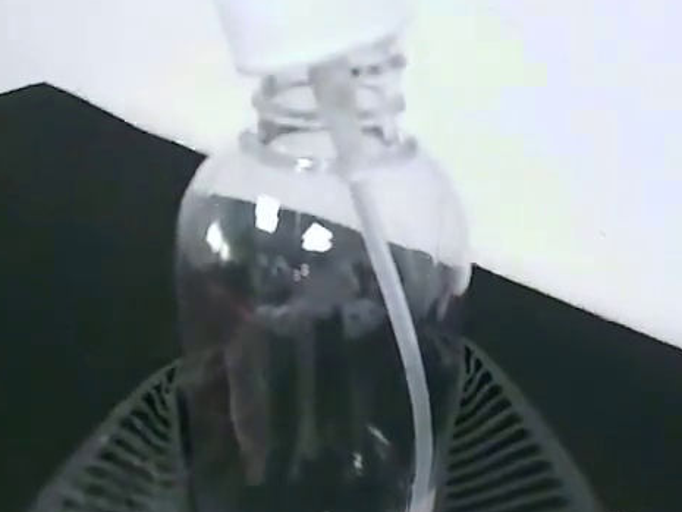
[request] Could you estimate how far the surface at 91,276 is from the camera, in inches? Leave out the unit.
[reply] 10.8
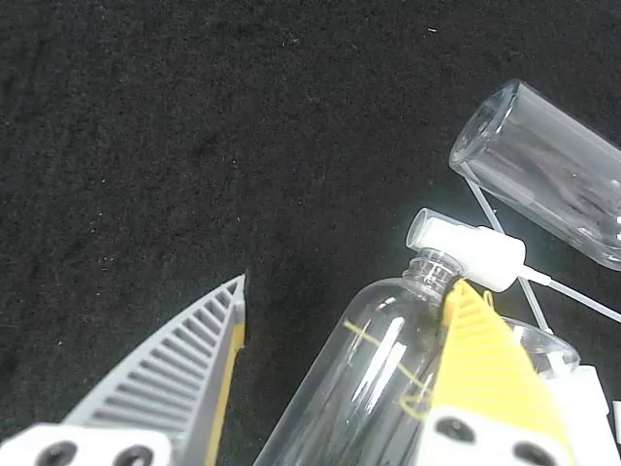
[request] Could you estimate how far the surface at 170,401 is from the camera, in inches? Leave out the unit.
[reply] 3.3
